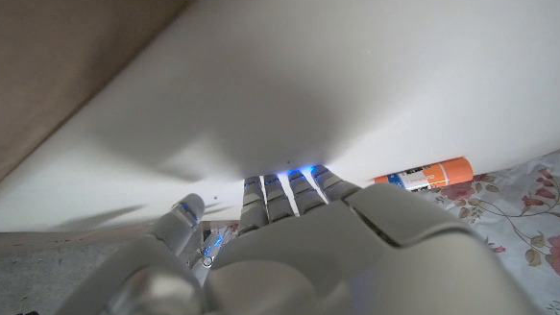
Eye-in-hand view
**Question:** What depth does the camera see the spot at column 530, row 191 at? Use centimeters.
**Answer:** Roughly 46.7 centimeters from the viewpoint.

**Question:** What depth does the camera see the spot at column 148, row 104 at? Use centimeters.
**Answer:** Roughly 7.7 centimeters from the viewpoint.

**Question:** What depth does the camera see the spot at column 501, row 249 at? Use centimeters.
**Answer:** Roughly 46.0 centimeters from the viewpoint.

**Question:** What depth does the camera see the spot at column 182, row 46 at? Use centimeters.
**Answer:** Roughly 5.9 centimeters from the viewpoint.

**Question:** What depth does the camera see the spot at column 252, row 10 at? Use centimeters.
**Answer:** Roughly 5.2 centimeters from the viewpoint.

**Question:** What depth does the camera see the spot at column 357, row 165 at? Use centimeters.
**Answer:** Roughly 19.5 centimeters from the viewpoint.

